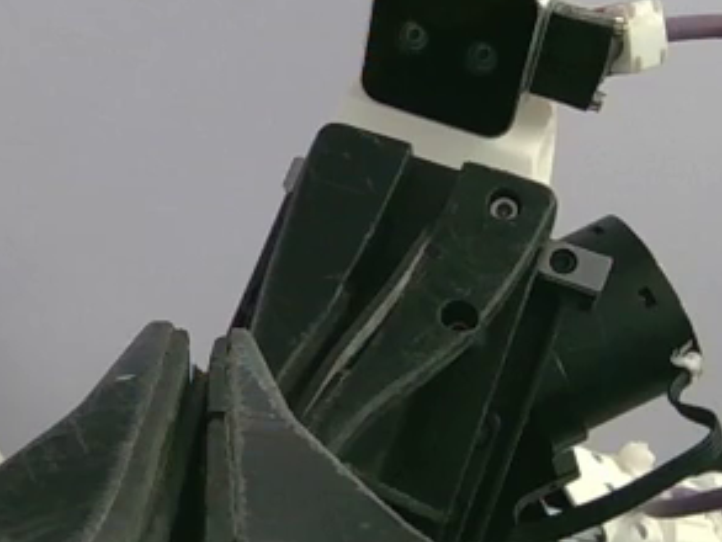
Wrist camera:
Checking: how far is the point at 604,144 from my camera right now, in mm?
It's about 871 mm away.
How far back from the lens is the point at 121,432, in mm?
100 mm from the camera.
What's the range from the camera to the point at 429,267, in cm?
Maybe 23.0 cm.
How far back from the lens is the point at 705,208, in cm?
Close to 88.7 cm.
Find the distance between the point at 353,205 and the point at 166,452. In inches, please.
About 5.4 in apart.
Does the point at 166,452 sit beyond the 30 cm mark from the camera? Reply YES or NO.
NO
